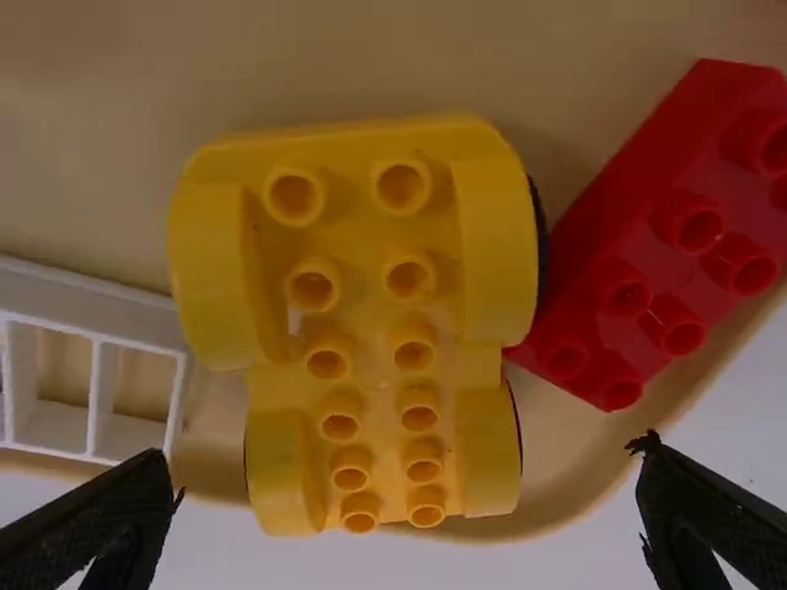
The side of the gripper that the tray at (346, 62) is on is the left.
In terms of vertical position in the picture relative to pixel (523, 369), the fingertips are further down.
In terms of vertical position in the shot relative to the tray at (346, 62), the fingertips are further down.
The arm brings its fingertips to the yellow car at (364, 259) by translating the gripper 7 millimeters to the left, 44 millimeters up and 3 millimeters forward.
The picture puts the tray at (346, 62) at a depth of 84 millimeters.
